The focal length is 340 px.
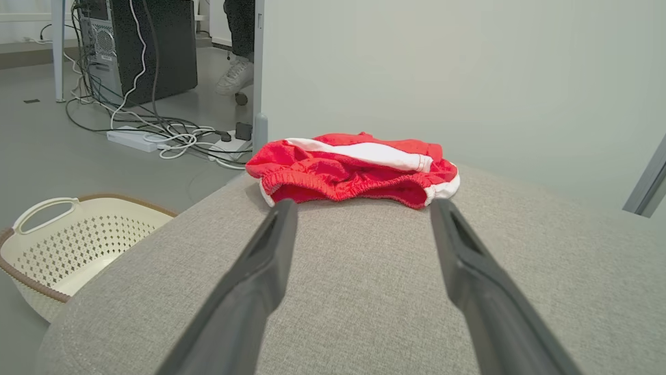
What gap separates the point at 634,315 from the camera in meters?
0.25

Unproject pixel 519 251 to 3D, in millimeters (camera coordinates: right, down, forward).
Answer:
(185, 64, 317)

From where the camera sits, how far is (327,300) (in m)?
0.26

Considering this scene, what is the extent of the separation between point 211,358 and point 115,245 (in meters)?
0.84

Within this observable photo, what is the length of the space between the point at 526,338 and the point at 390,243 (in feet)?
0.86

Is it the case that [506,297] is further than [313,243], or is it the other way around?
[313,243]

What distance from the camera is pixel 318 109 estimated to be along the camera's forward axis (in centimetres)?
97.6

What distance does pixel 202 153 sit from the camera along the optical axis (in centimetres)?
140.6

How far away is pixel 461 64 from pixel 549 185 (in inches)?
14.30

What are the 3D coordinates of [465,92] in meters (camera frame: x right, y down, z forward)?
(0.319, -0.229, 0.781)

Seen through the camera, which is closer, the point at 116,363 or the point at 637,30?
the point at 116,363

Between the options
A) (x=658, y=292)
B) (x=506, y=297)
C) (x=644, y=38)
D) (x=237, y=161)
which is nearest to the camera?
(x=506, y=297)

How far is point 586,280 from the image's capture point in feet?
0.94

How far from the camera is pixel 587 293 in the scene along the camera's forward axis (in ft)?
0.89

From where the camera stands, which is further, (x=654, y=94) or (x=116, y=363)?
(x=654, y=94)

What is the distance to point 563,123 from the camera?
2.319 ft

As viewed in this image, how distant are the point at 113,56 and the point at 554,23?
1.78 metres

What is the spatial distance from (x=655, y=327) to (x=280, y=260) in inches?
13.17

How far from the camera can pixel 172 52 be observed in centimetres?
184.0

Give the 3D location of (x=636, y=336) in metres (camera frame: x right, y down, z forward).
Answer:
(0.239, 0.119, 0.235)

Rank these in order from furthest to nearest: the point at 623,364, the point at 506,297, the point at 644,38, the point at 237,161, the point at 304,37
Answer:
1. the point at 237,161
2. the point at 304,37
3. the point at 644,38
4. the point at 623,364
5. the point at 506,297

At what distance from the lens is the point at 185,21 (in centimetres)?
183.7

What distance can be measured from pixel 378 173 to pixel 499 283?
0.32 metres
